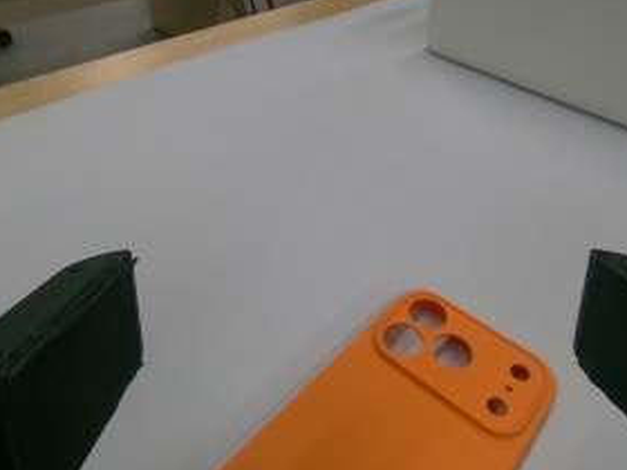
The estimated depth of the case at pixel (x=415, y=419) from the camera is 0.182 m.
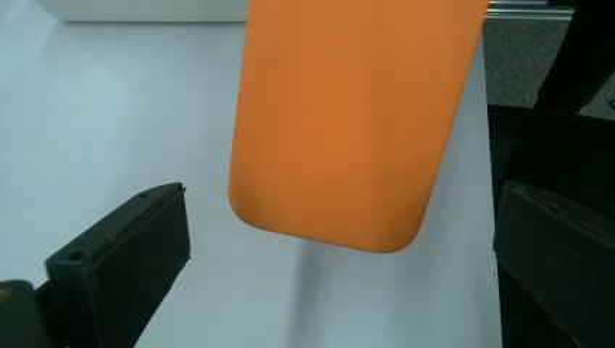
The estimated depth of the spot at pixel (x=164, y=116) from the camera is 0.241 m.
